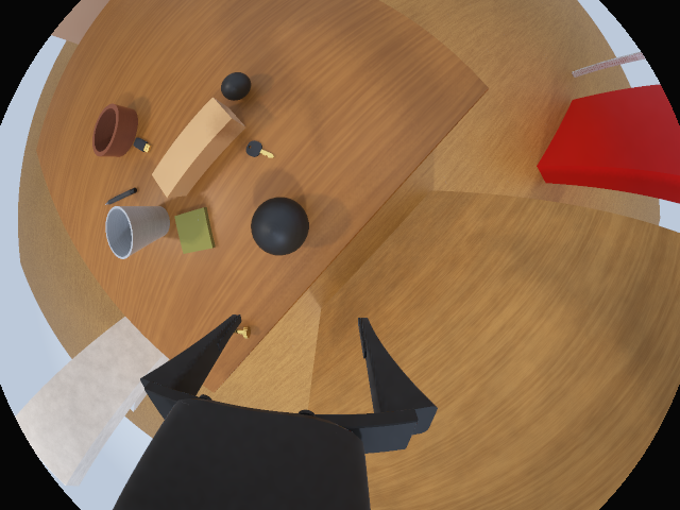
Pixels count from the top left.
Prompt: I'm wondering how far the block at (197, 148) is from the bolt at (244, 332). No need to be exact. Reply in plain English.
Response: ~26 centimeters

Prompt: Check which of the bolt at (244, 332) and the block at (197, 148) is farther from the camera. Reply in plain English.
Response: It would be the bolt.

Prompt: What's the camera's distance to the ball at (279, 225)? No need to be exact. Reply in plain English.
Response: Estimated at 22 centimeters.

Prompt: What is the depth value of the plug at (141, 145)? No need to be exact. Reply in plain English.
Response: Close to 23 centimeters.

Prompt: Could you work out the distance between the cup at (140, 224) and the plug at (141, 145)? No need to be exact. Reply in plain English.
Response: About 16 centimeters.

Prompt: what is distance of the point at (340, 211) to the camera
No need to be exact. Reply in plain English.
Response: About 28 centimeters.

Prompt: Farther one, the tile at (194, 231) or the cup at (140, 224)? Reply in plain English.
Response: The tile.

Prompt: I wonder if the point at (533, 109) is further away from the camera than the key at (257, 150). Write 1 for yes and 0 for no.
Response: 1

